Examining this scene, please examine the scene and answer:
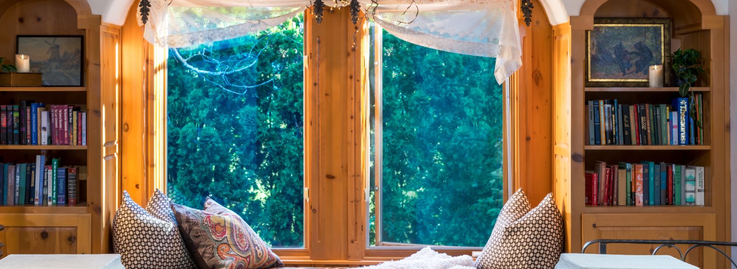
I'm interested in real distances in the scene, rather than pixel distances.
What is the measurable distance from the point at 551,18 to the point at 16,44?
9.86 ft

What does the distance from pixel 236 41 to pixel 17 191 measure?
1430mm

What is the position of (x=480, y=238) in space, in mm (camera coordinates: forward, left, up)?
(4009, -657, -608)

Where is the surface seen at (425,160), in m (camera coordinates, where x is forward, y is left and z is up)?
(3.97, -0.33, -0.15)

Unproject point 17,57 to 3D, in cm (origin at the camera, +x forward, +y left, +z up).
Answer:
(358, 187, 41)

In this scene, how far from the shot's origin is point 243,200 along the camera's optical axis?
13.0 feet

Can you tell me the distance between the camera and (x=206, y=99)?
154 inches

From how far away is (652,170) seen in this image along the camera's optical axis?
12.4ft

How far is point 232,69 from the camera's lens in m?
3.89

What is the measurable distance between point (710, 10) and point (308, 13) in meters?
2.16

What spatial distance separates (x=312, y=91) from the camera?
3.87m

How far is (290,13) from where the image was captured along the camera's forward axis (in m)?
3.70

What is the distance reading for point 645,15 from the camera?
12.9 feet

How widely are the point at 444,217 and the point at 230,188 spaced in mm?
1261

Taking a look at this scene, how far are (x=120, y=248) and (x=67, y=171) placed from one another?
0.59 meters

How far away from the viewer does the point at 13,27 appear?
378 centimetres

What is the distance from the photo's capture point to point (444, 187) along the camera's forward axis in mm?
3986

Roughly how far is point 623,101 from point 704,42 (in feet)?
1.70
